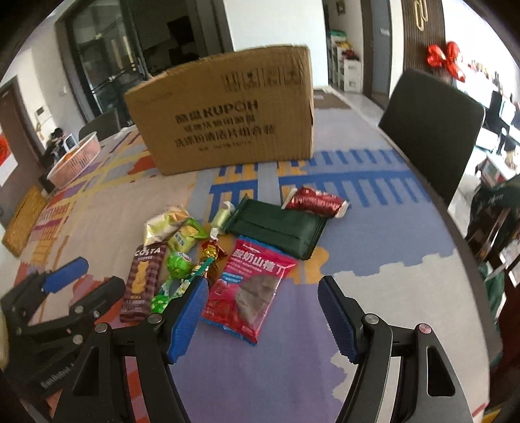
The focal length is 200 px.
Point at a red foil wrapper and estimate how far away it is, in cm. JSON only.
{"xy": [317, 200], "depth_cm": 18.7}
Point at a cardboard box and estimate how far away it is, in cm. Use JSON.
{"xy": [227, 120], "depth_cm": 21.2}
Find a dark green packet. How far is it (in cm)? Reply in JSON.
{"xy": [279, 228], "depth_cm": 18.2}
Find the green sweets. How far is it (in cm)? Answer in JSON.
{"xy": [180, 265], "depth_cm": 15.8}
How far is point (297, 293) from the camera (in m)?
0.153
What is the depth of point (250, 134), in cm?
22.8
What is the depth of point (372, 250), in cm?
16.4
